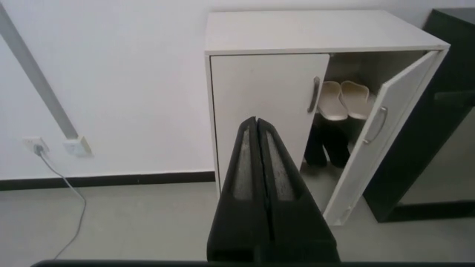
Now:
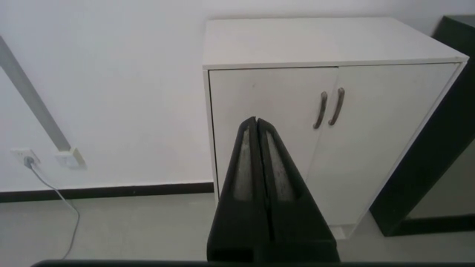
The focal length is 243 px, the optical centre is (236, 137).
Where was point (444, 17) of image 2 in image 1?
[433, 10]
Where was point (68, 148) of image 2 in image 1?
[76, 136]
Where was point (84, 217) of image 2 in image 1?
[90, 204]
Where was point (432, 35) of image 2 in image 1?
[421, 27]
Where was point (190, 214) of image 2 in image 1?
[192, 201]
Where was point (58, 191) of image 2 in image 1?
[66, 179]
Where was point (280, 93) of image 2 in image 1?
[275, 78]
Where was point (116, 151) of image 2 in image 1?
[122, 140]
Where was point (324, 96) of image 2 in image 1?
[317, 81]
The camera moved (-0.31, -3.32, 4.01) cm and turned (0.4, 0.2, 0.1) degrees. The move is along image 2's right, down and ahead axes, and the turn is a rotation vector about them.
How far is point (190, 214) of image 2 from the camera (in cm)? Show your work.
Same point in image 1: (192, 201)
Lens distortion: small
Corrected for the turn = (192, 201) rotated by (-0.4, -0.2, -0.1) degrees = (191, 203)
Disparity in y = 203 - 214 = -11 px
Pixels from centre = 203 - 137 = 66 px
Depth = (focal length * move down - pixels from centre * move ahead) / disparity = (243 * (-3.32) - 66 * 4.01) / (-11) = (-806.76 - 264.66) / (-11) = -1071.42 / (-11) = 97.4 cm
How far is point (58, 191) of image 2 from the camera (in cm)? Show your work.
Same point in image 1: (66, 179)
Lens distortion: small
Corrected for the turn = (66, 179) rotated by (-0.4, -0.2, -0.1) degrees = (65, 181)
Disparity in y = 181 - 191 = -10 px
Pixels from centre = 181 - 137 = 44 px
Depth = (focal length * move down - pixels from centre * move ahead) / disparity = (243 * (-3.32) - 44 * 4.01) / (-10) = (-806.76 - 176.44) / (-10) = -983.2 / (-10) = 98.3 cm
